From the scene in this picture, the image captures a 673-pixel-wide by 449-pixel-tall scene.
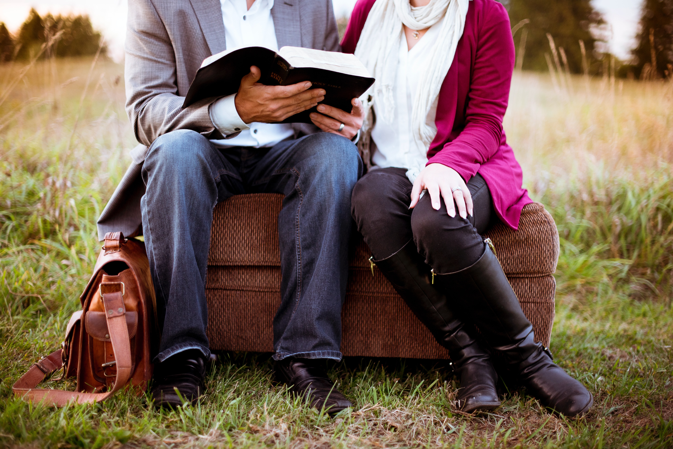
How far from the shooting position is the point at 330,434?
1035mm

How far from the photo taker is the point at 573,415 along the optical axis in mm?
1146

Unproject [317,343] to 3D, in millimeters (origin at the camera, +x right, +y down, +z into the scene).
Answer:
(-52, 327, 1209)

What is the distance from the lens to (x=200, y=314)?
1204mm

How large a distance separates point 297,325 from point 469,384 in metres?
0.50

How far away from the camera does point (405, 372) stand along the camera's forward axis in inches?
57.9

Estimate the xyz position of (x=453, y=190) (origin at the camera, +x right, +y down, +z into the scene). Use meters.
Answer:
(0.32, -0.09, 1.20)

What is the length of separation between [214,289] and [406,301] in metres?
0.60

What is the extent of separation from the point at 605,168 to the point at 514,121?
995mm

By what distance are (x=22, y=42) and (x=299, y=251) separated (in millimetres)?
2456

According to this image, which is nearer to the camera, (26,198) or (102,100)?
(26,198)

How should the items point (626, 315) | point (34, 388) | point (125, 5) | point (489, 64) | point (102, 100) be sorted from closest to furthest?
point (34, 388) → point (489, 64) → point (626, 315) → point (125, 5) → point (102, 100)

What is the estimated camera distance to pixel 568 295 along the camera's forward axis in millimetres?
2299

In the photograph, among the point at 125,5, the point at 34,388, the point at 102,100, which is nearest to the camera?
the point at 34,388

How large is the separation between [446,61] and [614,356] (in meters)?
1.25

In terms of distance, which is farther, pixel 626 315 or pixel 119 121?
pixel 119 121

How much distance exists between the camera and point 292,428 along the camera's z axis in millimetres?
1039

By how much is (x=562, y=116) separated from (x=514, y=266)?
9.09 ft

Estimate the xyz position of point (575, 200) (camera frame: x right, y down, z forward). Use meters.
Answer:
(1.44, -0.14, 2.65)

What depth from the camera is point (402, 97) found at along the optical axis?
4.99 ft

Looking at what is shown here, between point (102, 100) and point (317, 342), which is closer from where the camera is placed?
point (317, 342)

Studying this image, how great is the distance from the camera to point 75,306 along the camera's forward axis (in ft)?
5.90

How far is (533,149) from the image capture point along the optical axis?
3322mm
